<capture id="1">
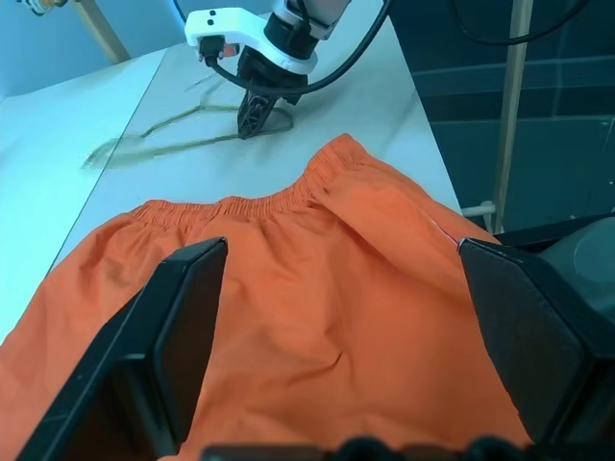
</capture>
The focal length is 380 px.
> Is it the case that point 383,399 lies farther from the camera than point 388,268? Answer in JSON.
{"result": false}
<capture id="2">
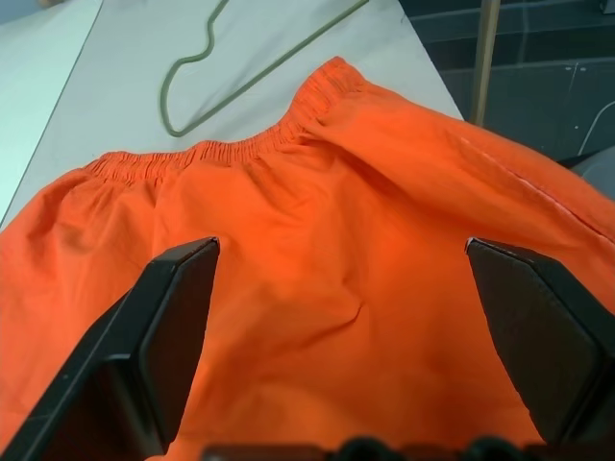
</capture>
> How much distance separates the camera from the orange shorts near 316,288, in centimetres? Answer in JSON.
{"result_cm": 16}
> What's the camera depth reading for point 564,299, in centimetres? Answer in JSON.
{"result_cm": 7}
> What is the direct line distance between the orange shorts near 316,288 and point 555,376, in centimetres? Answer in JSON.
{"result_cm": 10}
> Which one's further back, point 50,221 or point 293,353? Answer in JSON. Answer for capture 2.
{"result": "point 50,221"}
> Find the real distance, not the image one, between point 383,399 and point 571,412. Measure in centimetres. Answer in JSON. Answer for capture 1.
{"result_cm": 13}
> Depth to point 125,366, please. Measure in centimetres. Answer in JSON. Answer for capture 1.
{"result_cm": 6}
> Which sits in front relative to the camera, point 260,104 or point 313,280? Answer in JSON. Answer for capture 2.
{"result": "point 313,280"}
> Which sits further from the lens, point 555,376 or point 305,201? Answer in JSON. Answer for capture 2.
{"result": "point 305,201"}
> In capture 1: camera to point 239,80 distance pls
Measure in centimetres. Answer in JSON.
{"result_cm": 34}
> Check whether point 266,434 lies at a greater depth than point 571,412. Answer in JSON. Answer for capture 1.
{"result": true}
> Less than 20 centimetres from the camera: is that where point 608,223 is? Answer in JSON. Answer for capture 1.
{"result": false}
